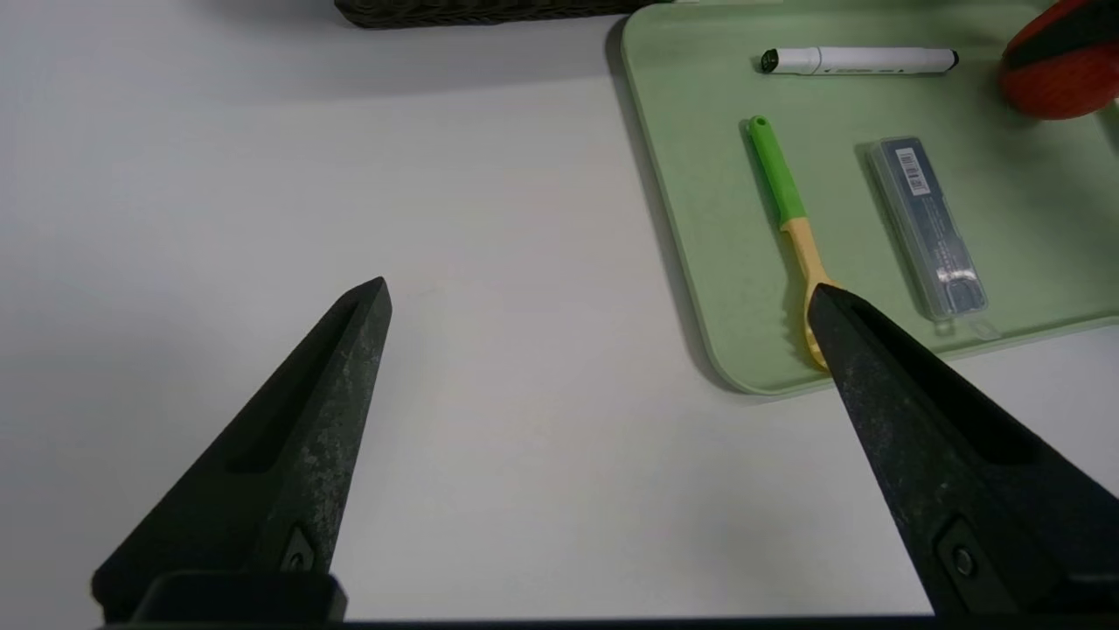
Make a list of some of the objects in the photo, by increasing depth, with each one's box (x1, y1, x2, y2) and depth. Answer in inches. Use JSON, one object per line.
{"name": "green yellow spoon", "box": [748, 116, 838, 369], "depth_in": 13.5}
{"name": "clear plastic case", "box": [869, 136, 988, 321], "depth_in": 13.7}
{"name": "white marker", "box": [761, 47, 959, 75], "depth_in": 15.2}
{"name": "green tray", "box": [622, 0, 1119, 395], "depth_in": 15.5}

